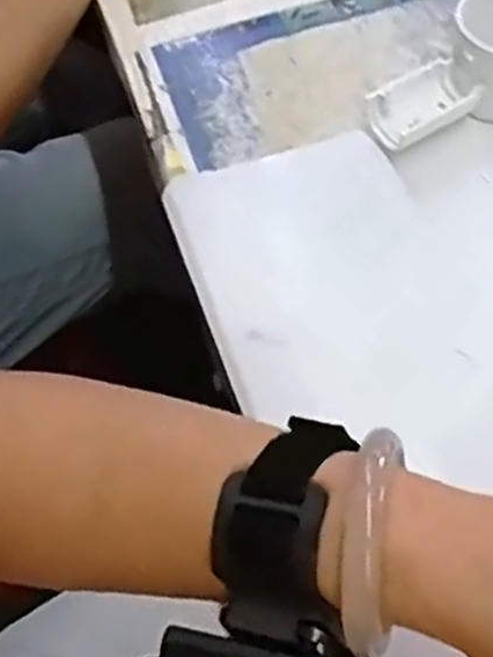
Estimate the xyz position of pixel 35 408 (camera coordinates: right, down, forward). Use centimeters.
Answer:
(-7.8, 2.9, 31.6)

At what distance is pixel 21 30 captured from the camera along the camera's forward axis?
0.49m

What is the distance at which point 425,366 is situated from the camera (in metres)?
0.39

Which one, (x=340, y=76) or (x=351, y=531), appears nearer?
(x=351, y=531)

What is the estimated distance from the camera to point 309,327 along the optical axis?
0.39 m

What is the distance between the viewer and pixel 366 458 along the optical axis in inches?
10.28

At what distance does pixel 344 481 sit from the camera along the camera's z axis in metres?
0.26

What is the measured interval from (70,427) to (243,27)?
0.30 m

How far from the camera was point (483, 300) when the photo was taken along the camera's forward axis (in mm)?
399

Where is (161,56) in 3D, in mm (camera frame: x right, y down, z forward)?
(-52, -165, 494)

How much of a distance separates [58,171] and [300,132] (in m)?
0.28

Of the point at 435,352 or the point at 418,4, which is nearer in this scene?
the point at 435,352

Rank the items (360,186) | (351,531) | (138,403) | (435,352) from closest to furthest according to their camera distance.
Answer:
(351,531) → (138,403) → (435,352) → (360,186)

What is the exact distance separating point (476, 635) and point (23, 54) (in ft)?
1.35

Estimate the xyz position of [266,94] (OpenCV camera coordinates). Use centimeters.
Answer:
(1.2, -13.6, 47.0)

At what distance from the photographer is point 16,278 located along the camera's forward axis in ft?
2.05

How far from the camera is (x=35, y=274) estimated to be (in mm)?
632

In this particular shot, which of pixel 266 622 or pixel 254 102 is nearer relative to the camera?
pixel 266 622

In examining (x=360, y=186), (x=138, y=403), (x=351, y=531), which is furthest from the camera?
(x=360, y=186)

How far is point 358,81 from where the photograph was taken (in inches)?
18.73

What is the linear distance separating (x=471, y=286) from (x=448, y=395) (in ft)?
0.20

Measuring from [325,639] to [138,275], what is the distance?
501mm

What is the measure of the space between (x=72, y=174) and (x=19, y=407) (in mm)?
384
